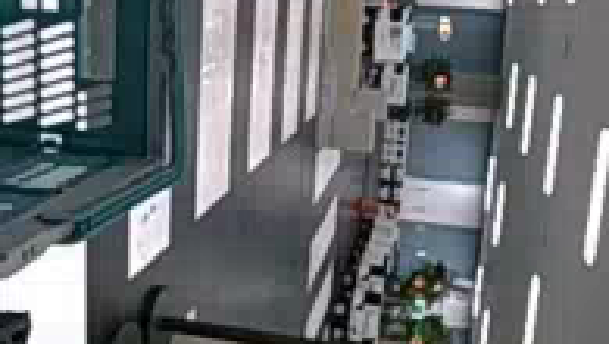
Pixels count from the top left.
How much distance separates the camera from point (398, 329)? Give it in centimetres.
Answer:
Point (398, 329) sits about 1074.4 cm away.
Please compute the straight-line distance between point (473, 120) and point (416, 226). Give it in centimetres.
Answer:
About 267.2 cm apart.
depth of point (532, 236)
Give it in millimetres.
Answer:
9308 mm or so.
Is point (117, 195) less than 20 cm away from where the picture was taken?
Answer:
no
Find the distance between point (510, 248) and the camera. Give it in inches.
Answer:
436.4 in, roughly.
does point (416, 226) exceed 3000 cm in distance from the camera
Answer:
no
